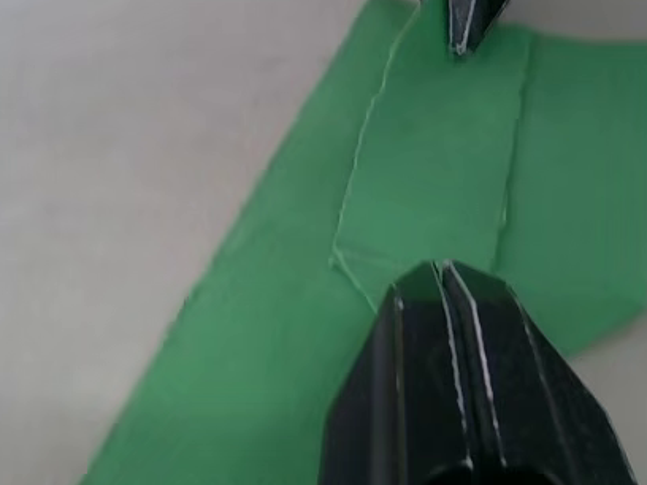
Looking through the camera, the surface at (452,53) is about 5 inches away.
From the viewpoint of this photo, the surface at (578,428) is 2 inches away.
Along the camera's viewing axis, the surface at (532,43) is 6 inches out.
